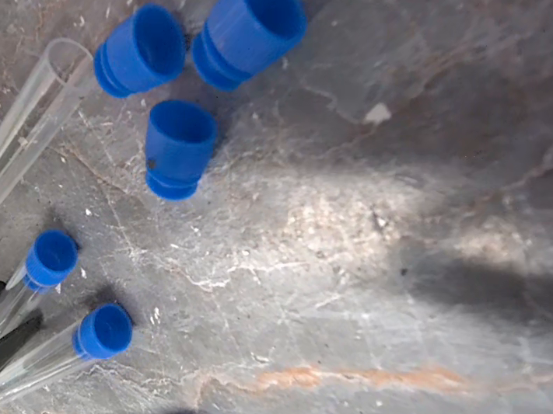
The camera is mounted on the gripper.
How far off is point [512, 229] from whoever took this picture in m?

0.107 metres

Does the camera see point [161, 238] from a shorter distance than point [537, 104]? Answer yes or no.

no

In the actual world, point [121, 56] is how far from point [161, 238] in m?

0.055 metres

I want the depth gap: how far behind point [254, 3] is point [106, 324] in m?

0.066 metres

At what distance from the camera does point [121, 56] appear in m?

0.109 metres

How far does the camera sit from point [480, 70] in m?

0.099 metres

